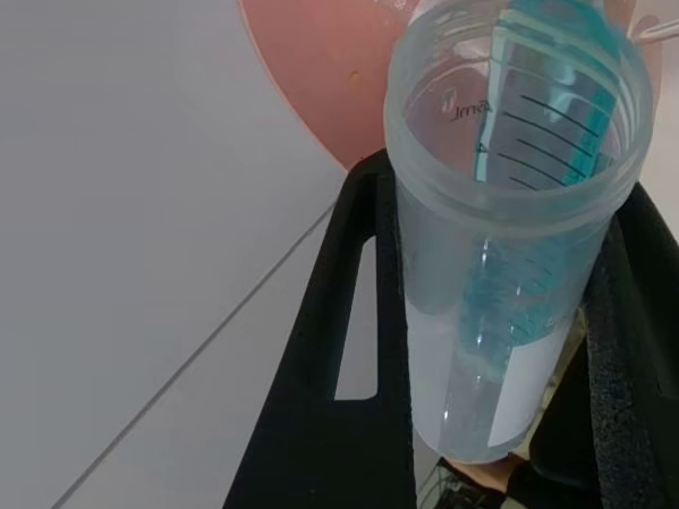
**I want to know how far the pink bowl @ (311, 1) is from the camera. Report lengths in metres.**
approx. 0.266 m

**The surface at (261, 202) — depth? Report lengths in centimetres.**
approx. 40.6 cm

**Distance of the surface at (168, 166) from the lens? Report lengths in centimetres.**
approx. 34.9 cm

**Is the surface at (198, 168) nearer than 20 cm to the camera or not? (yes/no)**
no

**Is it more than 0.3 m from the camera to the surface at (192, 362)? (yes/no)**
yes

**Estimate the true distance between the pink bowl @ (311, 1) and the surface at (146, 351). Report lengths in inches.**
approx. 8.1 in

